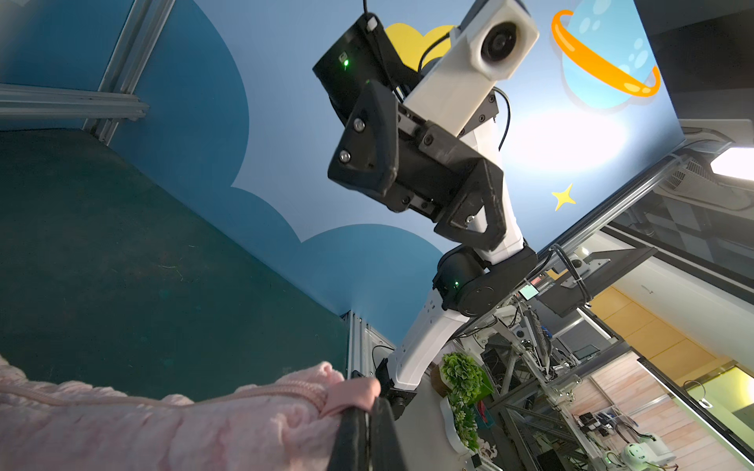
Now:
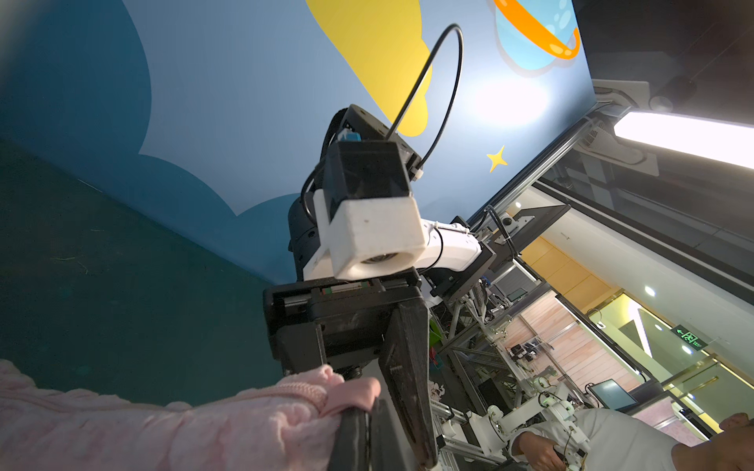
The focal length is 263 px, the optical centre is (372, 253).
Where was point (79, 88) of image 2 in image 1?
[199, 135]
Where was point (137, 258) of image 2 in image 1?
[219, 273]
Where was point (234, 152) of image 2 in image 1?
[306, 186]
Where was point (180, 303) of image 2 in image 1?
[248, 317]
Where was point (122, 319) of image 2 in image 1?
[203, 324]
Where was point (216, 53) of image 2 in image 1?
[302, 105]
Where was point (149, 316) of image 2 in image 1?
[223, 324]
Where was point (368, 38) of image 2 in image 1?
hidden
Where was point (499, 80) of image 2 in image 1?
[566, 119]
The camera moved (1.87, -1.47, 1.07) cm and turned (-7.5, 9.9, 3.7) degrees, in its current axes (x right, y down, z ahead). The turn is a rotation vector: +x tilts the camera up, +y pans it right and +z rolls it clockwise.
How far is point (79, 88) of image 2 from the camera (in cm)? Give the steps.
In image 1: (199, 135)
Lens distortion: small, but non-square pixels can throw off triangulation
Depth by eye ≈ 45.6 cm
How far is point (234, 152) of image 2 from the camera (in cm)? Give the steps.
In image 1: (306, 186)
Lens distortion: small
Without the rotation = (306, 186) rotated by (7.5, -9.9, -3.7) degrees = (245, 149)
Parallax in x = 245 − 234 = 11 px
Pixels from centre = 245 − 372 = -127 px
Depth = (focal length × move right − pixels from centre × move ahead) / parallax = (263 × 1.87 − (-127) × 1.07) / 11 = (491.81 − (-135.89)) / 11 = 627.7 / 11 = 57.1 cm
